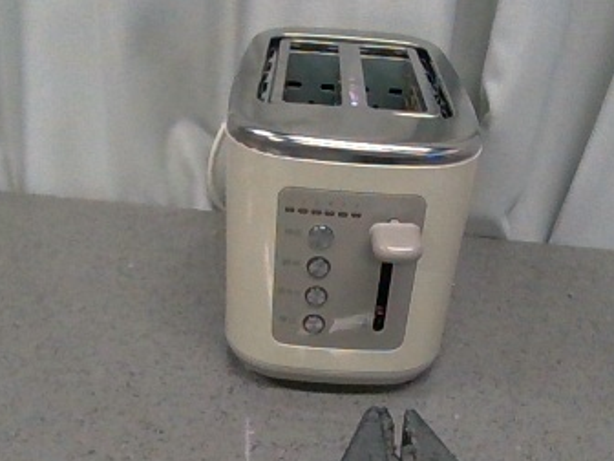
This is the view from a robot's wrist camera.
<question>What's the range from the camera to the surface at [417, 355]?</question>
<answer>approx. 47.8 centimeters</answer>
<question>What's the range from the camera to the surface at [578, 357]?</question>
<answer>approx. 54.9 centimeters</answer>
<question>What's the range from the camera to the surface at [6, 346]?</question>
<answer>approx. 52.2 centimeters</answer>
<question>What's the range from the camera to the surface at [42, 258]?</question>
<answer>approx. 63.6 centimeters</answer>
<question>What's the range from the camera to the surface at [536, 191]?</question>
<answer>approx. 68.5 centimeters</answer>
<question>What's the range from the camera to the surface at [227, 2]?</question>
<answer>approx. 64.0 centimeters</answer>
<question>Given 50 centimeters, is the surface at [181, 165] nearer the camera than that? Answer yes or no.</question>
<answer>no</answer>
